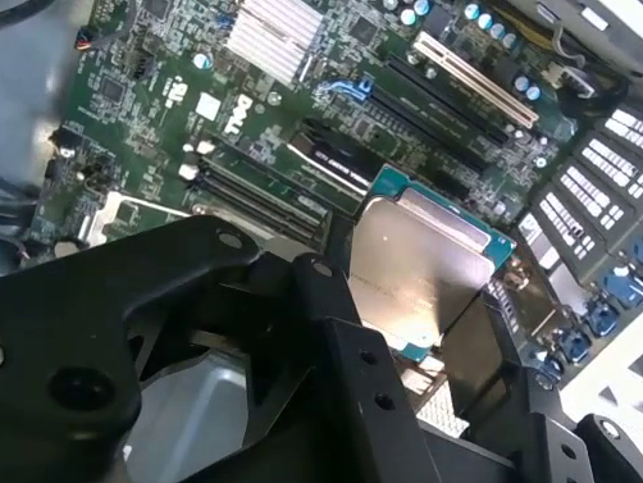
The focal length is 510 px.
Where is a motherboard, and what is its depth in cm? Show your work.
Location: (255, 108)
Edges: (64, 117), (570, 117)
Apparent size = 570 − 64 = 506 px
Actual size ≈ 32.1 cm
Depth = focal length × actual size ÷ apparent size = 510 × 32.1 ÷ 506 = 32.4 cm
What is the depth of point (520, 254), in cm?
32.7
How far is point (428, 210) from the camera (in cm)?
14.0
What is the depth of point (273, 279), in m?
0.109
